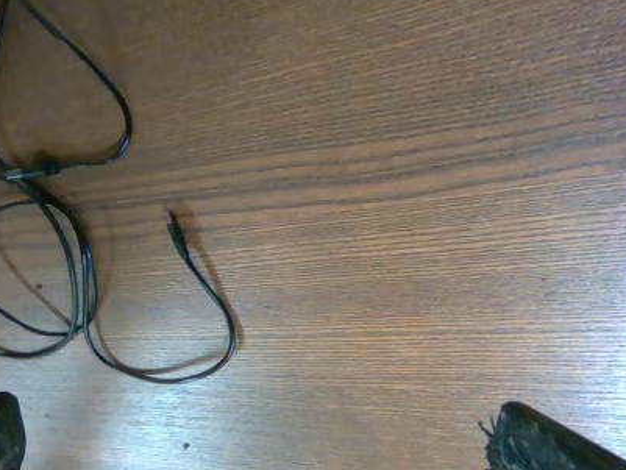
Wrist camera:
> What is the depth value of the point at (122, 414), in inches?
It's about 13.8 in away.
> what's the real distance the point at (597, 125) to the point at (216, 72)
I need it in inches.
Roughly 6.7 in.
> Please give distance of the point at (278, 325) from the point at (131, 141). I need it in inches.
My estimate is 5.3 in.
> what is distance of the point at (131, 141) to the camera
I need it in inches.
Estimated at 10.9 in.
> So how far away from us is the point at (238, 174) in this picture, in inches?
Its depth is about 10.5 in.
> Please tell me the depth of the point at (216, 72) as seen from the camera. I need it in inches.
Depth: 9.9 in.
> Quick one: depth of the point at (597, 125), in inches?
8.4 in.
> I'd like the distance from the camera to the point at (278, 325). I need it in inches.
I'd say 11.3 in.
